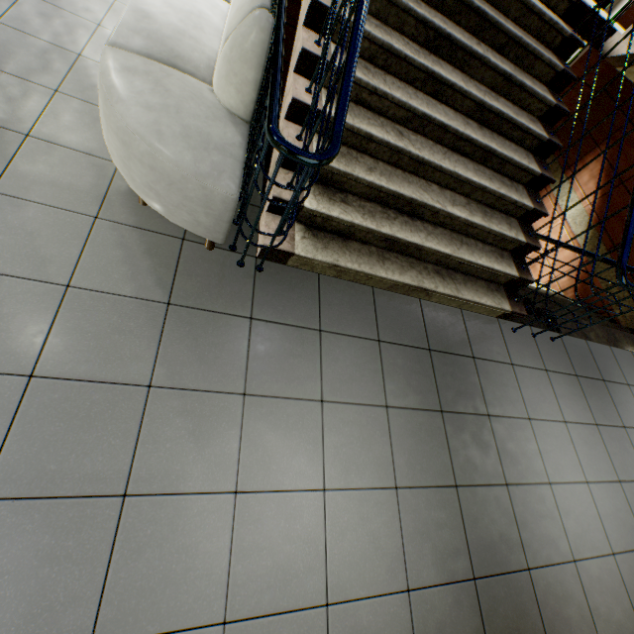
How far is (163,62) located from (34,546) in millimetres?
2531

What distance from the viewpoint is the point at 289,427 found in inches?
73.9

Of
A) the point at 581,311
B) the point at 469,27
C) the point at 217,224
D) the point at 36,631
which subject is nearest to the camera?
the point at 36,631

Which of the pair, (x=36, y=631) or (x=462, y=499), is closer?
(x=36, y=631)

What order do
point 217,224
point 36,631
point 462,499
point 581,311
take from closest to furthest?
point 36,631, point 217,224, point 462,499, point 581,311

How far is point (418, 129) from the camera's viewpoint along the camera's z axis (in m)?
2.67

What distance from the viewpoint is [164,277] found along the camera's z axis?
77.2 inches

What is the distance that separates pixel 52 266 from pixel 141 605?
168 centimetres

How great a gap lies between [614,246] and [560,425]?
4.34m

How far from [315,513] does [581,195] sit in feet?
24.3

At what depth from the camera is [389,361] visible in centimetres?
241

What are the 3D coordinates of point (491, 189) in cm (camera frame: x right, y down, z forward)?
(157, -115, 286)

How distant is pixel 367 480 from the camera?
1932 mm

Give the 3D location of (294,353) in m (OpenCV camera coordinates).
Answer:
(-0.15, 0.24, 2.11)

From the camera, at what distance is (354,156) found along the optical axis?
97.3 inches

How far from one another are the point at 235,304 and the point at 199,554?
4.35ft

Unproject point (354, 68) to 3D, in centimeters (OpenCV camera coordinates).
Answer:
(18, -118, 151)

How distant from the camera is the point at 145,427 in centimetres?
158

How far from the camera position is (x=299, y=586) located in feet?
5.11

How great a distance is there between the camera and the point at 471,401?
258cm

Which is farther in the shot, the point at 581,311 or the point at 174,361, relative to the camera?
the point at 581,311

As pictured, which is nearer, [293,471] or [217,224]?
[293,471]

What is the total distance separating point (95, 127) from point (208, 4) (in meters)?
1.24
